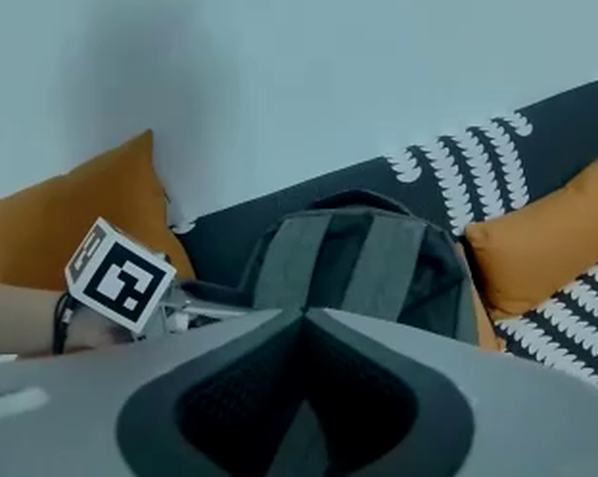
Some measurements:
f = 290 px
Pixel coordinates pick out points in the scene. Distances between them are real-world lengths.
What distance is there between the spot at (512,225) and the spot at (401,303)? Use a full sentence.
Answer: distance from the spot at (512,225) to the spot at (401,303) is roughly 297 mm
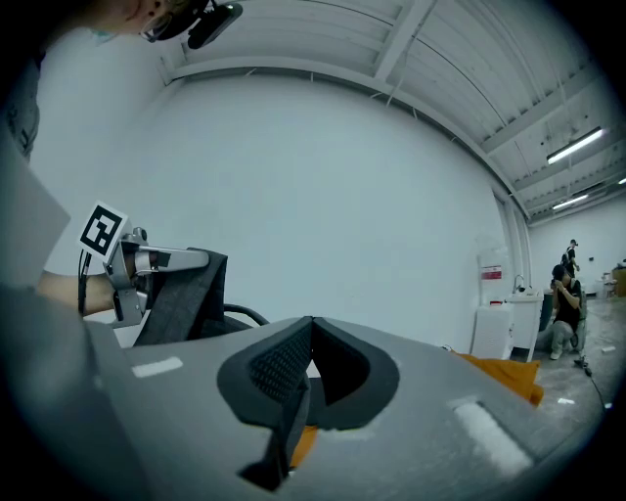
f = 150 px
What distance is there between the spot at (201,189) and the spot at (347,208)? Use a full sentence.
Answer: distance from the spot at (201,189) to the spot at (347,208) is roughly 707 mm
